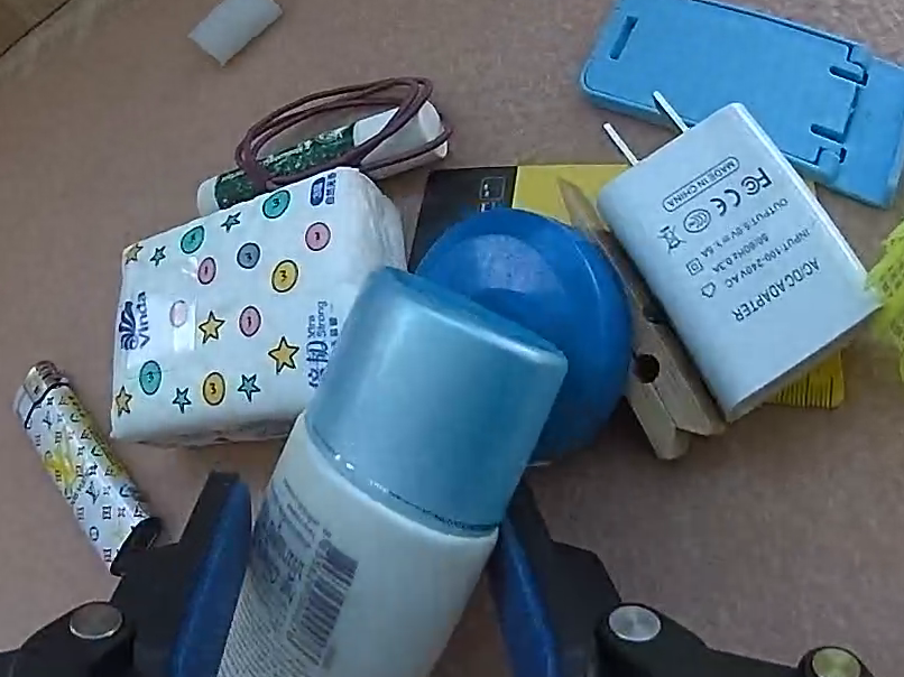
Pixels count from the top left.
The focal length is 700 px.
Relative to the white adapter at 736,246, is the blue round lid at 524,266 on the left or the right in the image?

Left.

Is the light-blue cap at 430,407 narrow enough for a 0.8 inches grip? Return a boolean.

False

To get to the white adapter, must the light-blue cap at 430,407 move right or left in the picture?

Right.

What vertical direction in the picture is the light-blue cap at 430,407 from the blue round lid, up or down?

Down.

